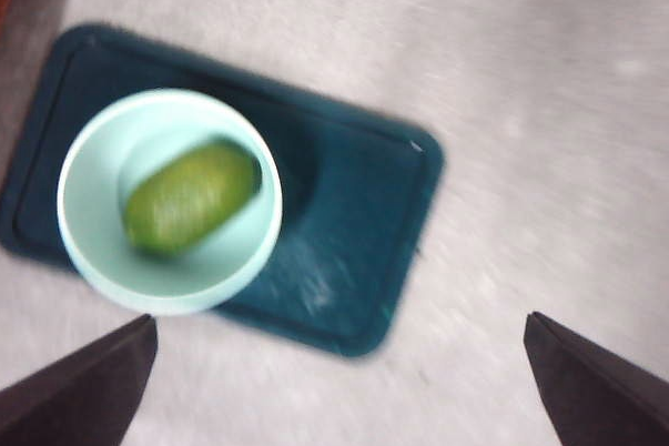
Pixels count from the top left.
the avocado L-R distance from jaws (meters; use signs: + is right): -0.09
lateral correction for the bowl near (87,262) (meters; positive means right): -0.14
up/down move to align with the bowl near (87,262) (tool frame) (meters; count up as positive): -0.05
